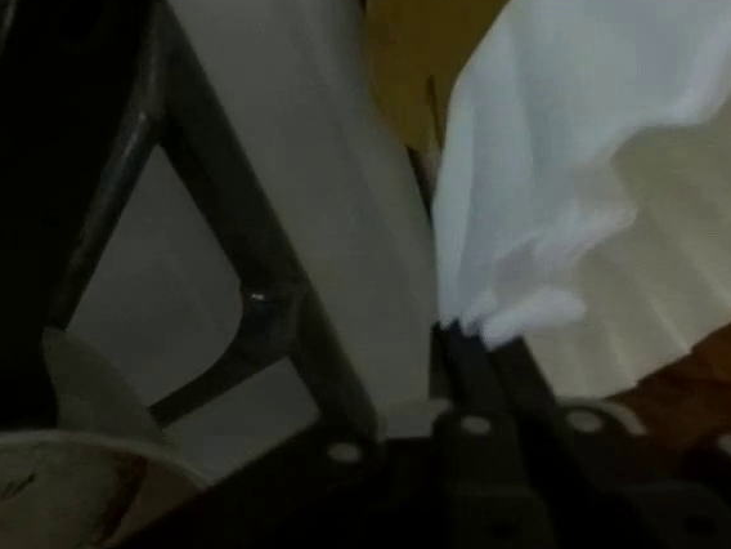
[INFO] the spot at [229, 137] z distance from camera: 10.5 in
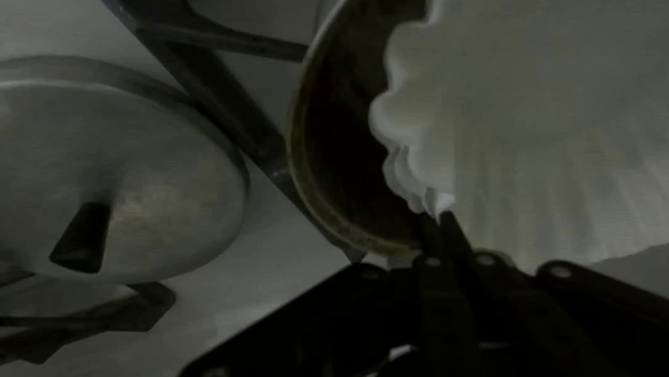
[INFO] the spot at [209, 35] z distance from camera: 7.0 in
